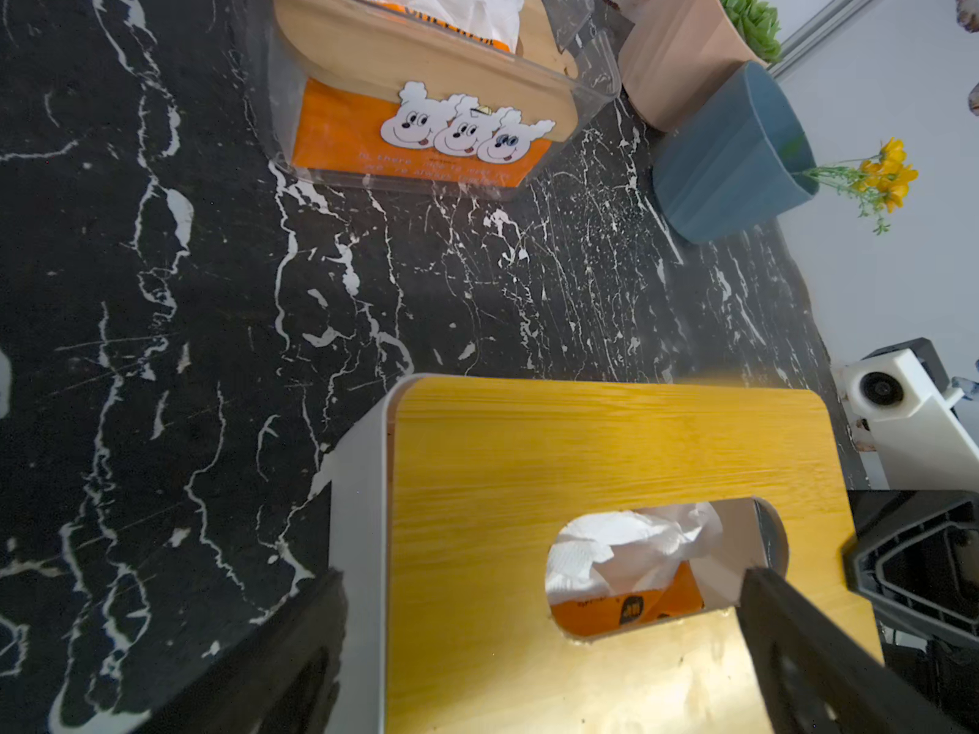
Depth comparison between the blue pot and the tissue box near column 471, row 465: which is farther?
Answer:
That would be the blue pot.
What is the longest measurement of the blue pot?
Answer:
close to 16.5 centimeters
